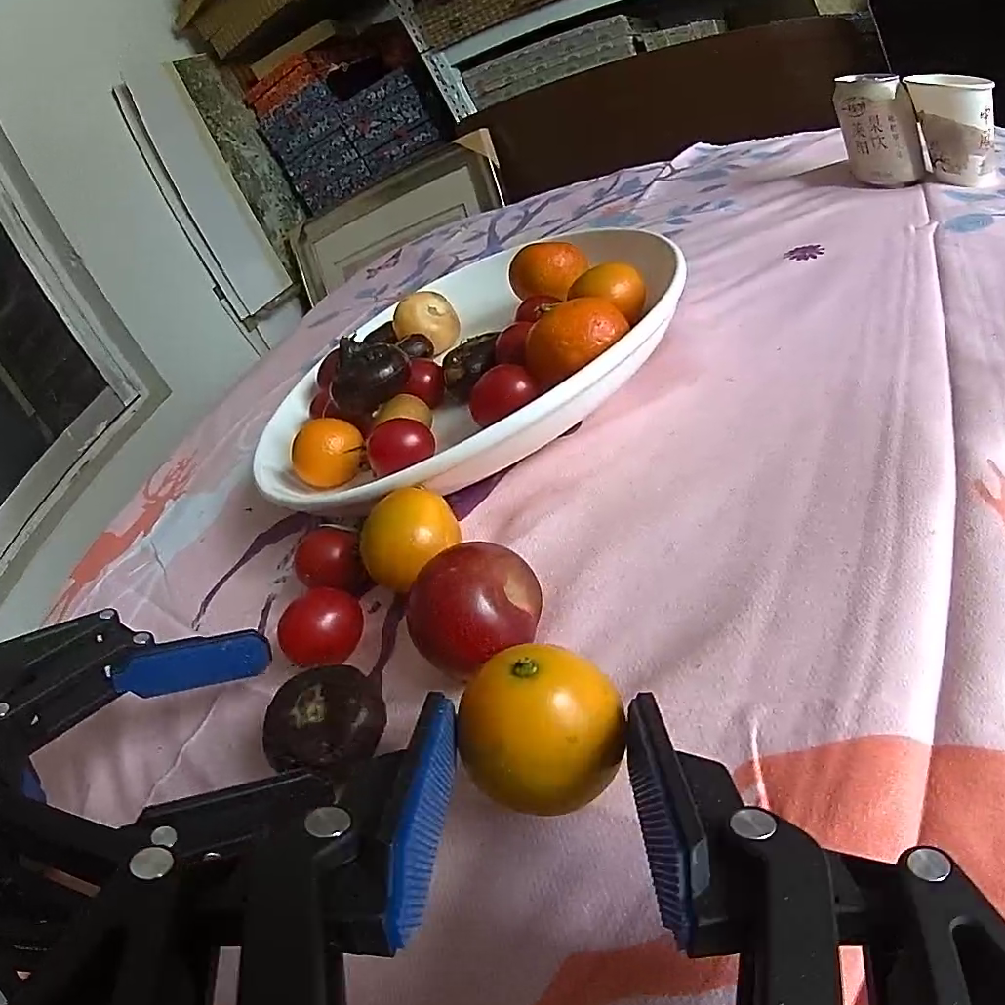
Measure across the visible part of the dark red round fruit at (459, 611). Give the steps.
Physical size: about 4.1 cm
Edge pixels: (411, 638), (532, 571)
Size in the image = sqrt((532 - 411)^2 + (638 - 571)^2) = 138 px
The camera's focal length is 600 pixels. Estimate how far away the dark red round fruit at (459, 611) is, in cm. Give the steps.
Depth = focal length * physical size / size in the image = 600 * 4.1 / 138 = 17.8 cm
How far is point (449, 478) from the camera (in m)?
0.22
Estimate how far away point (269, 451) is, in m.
0.32
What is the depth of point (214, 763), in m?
0.20
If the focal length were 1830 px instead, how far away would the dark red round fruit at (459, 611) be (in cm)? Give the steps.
Depth = focal length * physical size / size in the image = 1830 * 4.1 / 138 = 54.4 cm
